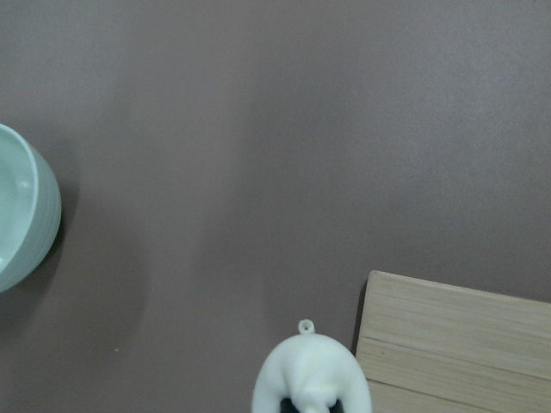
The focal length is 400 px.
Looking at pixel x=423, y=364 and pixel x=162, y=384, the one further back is pixel x=162, y=384.
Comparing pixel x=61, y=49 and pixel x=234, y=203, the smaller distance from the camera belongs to pixel x=234, y=203.
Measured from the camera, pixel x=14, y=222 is 0.328 m away.
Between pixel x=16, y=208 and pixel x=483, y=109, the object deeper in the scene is pixel x=16, y=208.
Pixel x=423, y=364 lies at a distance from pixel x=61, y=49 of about 0.404 m.
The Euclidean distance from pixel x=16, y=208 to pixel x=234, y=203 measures 0.186 m.
